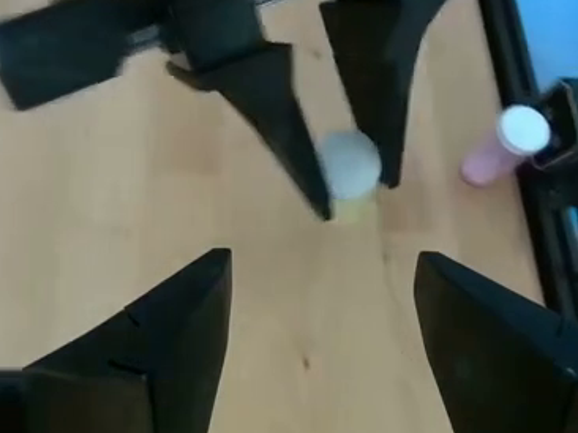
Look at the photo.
For a two-finger grasp, how wide is the white cap at (521, 127)? A rough figure will do.
0.03 meters
How far off is the white cap at (521, 127) from whoever took this picture?
a. 0.27 meters
b. 0.43 meters
a
